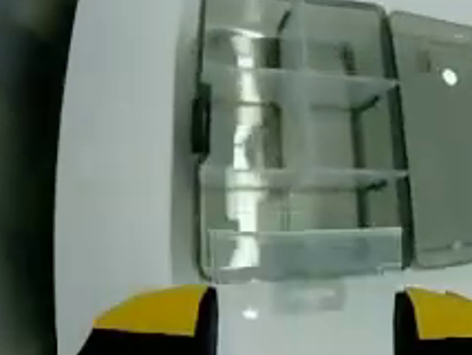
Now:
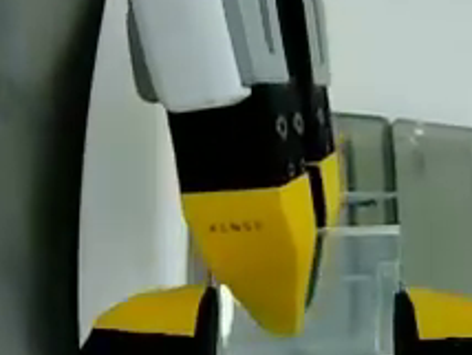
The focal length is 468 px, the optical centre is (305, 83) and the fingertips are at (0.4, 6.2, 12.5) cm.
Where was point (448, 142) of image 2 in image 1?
[457, 47]
